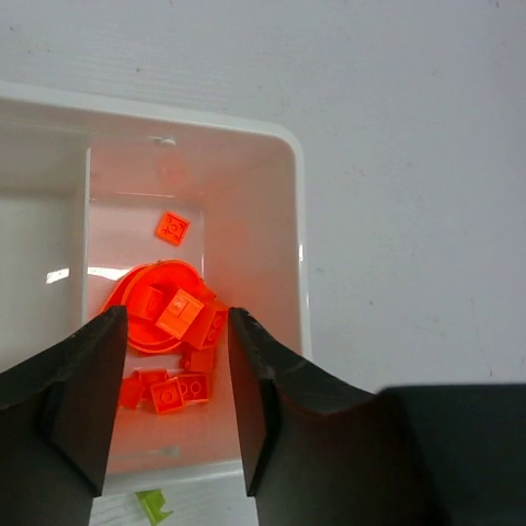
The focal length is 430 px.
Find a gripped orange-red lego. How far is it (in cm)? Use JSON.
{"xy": [171, 230], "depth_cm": 25.7}
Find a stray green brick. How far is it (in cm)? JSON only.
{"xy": [151, 501], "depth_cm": 22.6}
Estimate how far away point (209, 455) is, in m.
0.166
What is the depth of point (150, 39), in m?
0.275
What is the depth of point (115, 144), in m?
0.184
